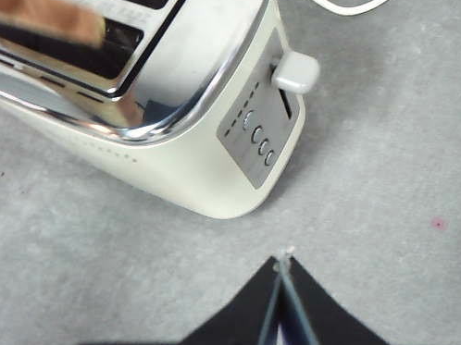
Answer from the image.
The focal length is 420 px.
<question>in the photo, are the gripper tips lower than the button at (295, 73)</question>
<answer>Yes.</answer>
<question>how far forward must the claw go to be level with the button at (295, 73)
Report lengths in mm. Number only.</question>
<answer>183</answer>
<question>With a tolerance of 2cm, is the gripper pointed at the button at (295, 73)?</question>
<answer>No.</answer>
